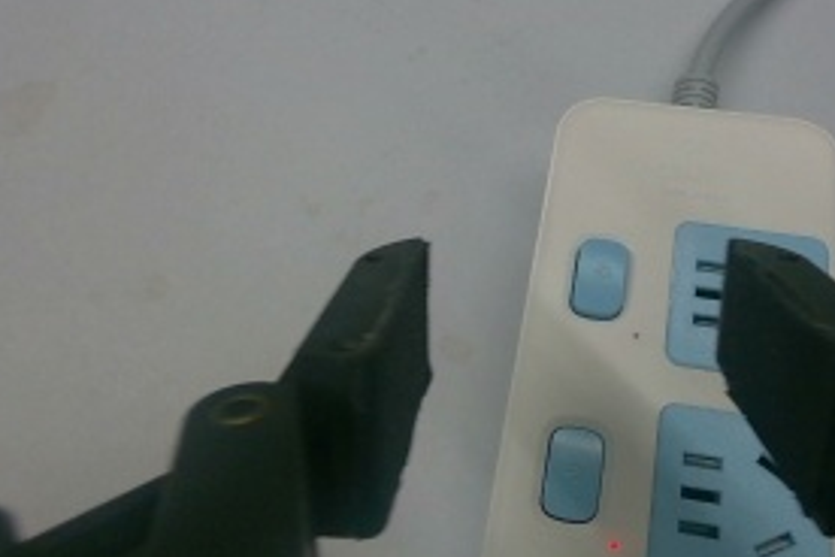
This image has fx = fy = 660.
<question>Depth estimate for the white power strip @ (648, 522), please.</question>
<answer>roughly 5.0 in</answer>
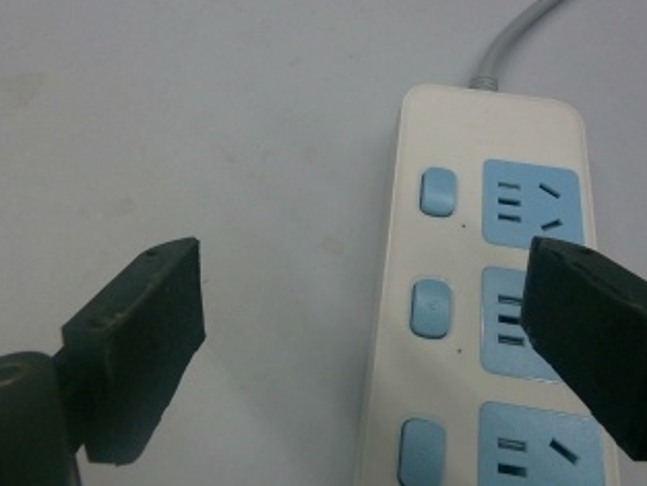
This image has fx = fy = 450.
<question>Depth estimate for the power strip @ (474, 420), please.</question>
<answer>roughly 5.0 in</answer>
